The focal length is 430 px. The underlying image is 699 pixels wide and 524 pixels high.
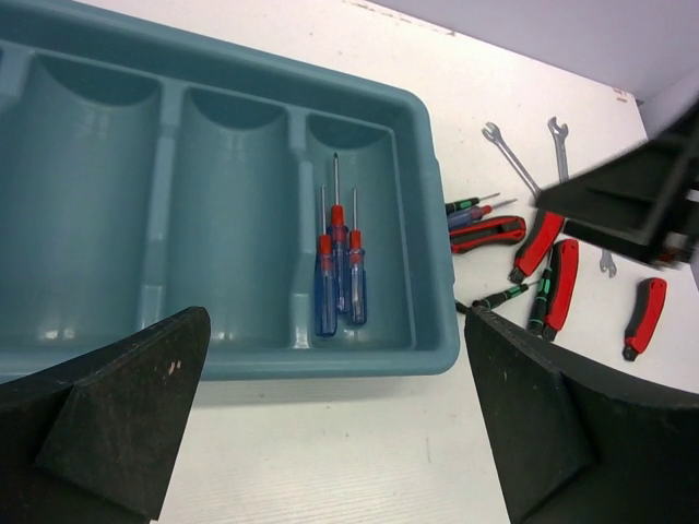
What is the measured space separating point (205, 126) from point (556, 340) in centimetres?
49.1

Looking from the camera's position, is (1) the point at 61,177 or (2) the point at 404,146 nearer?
(1) the point at 61,177

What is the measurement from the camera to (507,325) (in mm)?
120

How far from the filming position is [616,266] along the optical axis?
2.112ft

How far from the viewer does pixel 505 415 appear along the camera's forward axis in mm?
112

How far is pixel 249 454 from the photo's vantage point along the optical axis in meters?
0.367

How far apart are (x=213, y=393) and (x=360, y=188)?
0.869 feet

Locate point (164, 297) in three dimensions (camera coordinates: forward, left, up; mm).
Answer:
(331, 147, -23)

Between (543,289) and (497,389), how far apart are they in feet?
1.592

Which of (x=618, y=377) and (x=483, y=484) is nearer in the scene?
(x=618, y=377)

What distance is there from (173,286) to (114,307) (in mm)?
50

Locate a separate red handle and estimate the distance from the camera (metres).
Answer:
(644, 317), 0.605 metres

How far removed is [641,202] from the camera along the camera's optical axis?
274 millimetres

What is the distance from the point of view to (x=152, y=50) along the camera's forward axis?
1.200ft

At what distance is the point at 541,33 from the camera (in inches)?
27.42

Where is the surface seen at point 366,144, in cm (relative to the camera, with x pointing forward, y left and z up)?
(49.3, -1.6, 14.2)

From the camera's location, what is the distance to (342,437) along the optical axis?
0.403m
